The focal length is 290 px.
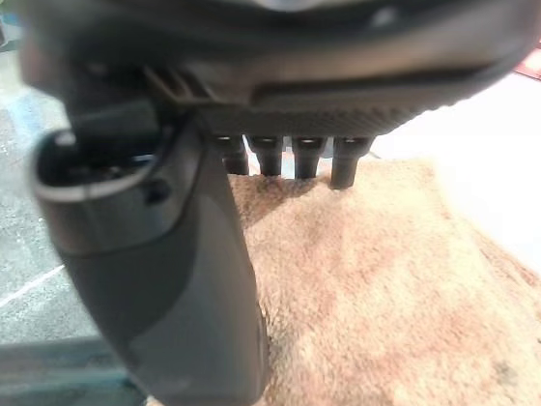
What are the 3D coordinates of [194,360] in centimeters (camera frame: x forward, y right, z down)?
(7.1, -1.8, 3.8)

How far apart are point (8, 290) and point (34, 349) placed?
0.07 meters

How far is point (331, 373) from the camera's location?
0.11 metres

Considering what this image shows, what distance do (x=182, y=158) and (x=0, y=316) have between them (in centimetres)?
19.5

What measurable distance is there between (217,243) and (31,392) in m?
0.13

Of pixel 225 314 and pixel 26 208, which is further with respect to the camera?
pixel 26 208

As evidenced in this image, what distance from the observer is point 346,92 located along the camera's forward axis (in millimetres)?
54

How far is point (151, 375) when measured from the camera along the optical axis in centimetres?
7.0

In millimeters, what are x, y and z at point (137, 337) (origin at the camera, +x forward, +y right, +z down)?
(62, -28, 28)

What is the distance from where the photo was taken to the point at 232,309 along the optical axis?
0.230 feet

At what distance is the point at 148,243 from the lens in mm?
53

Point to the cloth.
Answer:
[393, 304]

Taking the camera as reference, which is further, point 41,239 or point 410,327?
point 41,239

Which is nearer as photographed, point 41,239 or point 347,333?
point 347,333

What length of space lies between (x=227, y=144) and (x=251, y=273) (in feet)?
0.23

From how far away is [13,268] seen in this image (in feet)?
0.64

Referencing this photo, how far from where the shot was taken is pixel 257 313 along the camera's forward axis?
9.3 cm

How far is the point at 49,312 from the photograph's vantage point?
0.571 ft
